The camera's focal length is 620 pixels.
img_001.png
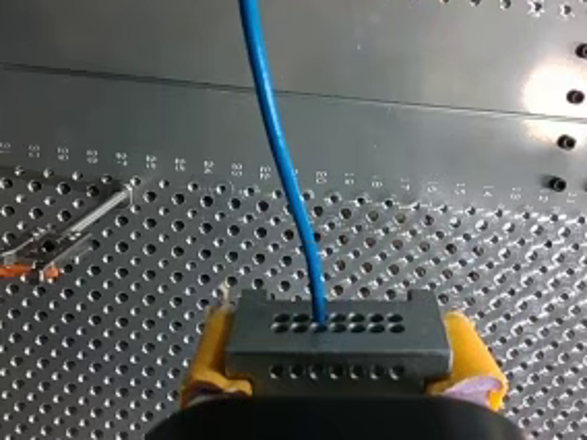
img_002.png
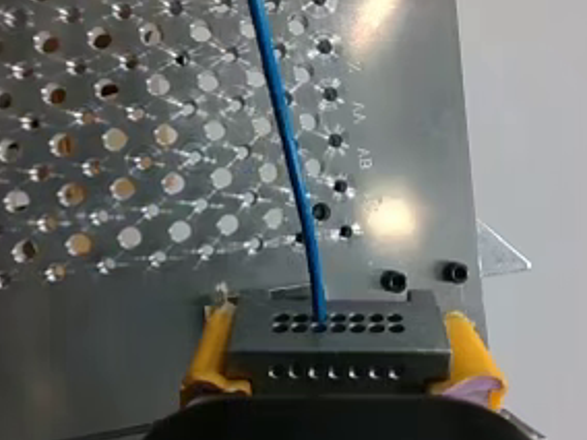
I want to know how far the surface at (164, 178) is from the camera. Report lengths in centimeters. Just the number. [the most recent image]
26.1
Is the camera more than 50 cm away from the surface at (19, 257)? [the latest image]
no
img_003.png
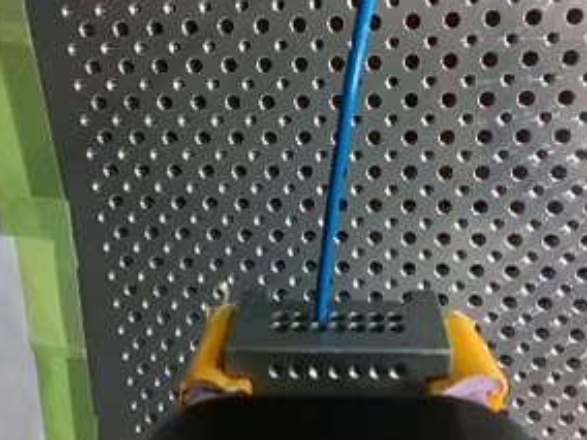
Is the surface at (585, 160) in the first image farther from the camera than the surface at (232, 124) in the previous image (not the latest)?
yes
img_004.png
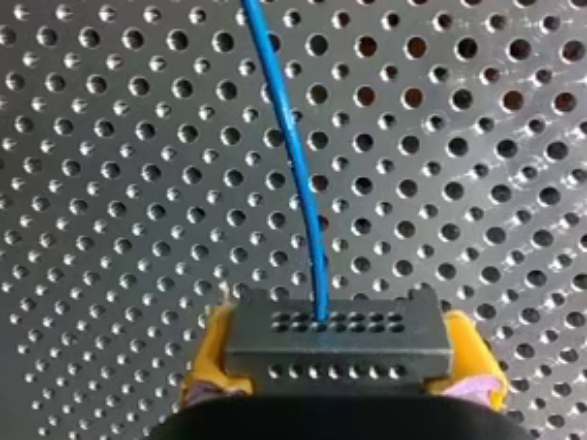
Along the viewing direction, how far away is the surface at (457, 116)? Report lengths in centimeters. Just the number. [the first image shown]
42.5
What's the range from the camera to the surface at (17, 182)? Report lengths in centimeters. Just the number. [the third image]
40.2
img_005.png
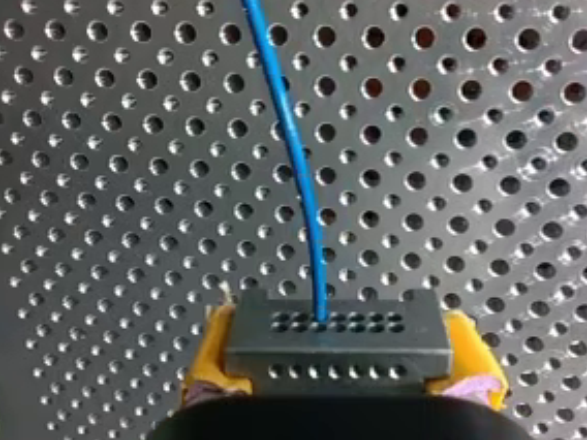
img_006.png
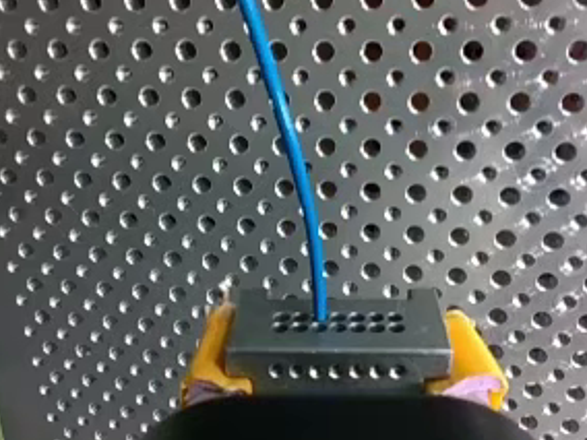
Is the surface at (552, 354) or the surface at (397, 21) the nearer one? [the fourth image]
surface at (397, 21)
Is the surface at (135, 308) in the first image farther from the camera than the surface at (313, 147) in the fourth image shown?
yes
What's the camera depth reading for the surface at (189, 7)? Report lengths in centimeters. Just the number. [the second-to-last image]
26.6
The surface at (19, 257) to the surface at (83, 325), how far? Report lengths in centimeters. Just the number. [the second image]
3.7
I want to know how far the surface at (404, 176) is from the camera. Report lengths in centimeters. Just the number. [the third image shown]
35.3
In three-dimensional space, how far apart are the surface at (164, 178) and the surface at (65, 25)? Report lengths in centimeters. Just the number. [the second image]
7.0
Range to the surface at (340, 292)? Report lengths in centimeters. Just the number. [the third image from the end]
30.4
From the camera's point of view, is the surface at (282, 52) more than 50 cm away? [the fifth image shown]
no
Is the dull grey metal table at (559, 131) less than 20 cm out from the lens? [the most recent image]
no
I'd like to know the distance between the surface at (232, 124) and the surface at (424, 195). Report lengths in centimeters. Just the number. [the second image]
9.0
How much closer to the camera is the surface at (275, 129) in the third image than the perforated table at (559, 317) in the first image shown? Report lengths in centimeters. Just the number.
10.4
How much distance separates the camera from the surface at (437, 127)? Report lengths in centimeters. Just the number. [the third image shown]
34.0
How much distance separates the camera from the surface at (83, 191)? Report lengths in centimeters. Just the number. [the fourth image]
31.1
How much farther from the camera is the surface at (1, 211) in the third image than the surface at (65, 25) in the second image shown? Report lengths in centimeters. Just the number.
15.8
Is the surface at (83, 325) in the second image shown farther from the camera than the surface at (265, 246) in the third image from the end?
no
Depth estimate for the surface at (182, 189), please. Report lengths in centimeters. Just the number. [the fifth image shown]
30.4
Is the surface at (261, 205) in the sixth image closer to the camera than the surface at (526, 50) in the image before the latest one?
no
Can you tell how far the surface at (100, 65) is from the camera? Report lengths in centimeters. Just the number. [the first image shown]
42.7
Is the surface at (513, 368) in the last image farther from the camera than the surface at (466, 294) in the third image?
no
